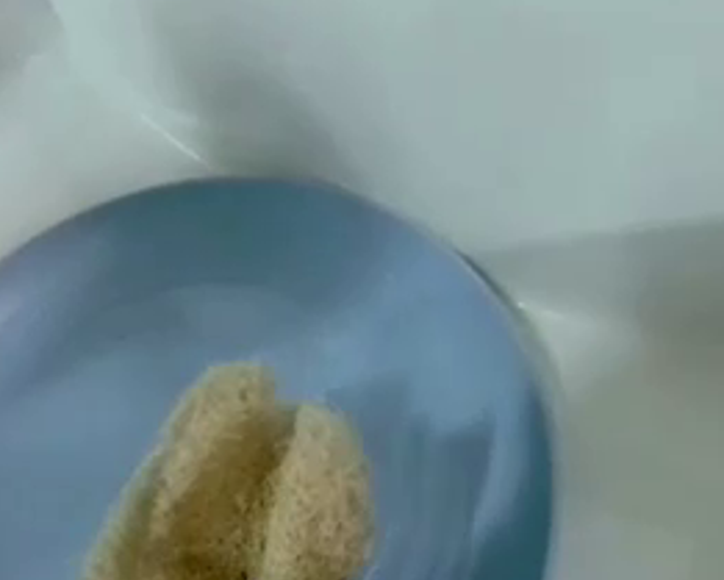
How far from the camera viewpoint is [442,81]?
5.00 inches

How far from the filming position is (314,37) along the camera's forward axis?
140 mm

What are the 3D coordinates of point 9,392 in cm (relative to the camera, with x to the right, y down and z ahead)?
(-16.5, 4.1, 15.1)

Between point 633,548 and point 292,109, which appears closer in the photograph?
point 633,548

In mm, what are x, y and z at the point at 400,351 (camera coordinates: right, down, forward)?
(15, 23, 163)

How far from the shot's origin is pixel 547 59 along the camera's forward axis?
0.104 m

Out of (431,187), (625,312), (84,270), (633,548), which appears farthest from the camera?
(84,270)

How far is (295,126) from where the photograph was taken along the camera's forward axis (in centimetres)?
17.2

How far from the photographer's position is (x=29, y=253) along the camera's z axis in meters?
0.169

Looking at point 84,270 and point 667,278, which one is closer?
point 667,278

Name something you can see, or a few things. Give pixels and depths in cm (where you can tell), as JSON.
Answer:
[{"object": "plate", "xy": [6, 445], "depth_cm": 14.1}, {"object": "tan sponge", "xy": [234, 484]}]

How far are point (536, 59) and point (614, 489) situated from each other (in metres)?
0.126

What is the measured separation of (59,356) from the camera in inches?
6.39

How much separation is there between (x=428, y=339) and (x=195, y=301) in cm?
10.3

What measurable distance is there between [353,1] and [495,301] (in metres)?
0.105

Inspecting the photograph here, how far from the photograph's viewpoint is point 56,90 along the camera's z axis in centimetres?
20.6

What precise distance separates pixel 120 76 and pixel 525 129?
0.694 ft

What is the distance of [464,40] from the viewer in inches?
4.48
